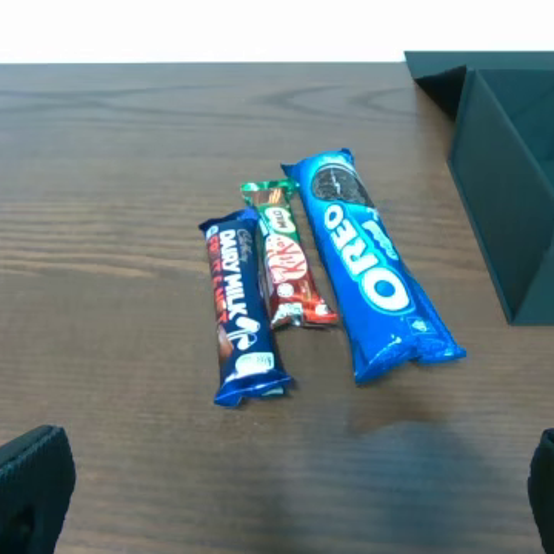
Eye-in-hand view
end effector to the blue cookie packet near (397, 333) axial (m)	0.143
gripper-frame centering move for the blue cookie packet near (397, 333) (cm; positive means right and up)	(5.1, -6.3)
